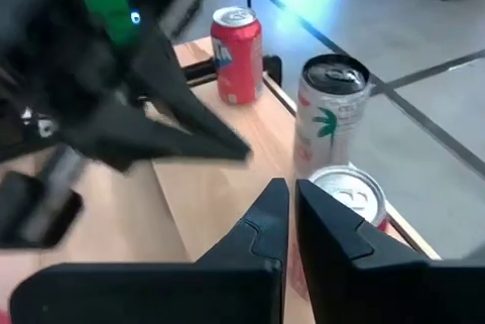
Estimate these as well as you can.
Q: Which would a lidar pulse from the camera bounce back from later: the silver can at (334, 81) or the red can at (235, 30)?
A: the red can
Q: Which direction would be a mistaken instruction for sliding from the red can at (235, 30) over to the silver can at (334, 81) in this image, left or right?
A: left
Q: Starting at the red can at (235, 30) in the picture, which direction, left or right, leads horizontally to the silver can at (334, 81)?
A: right
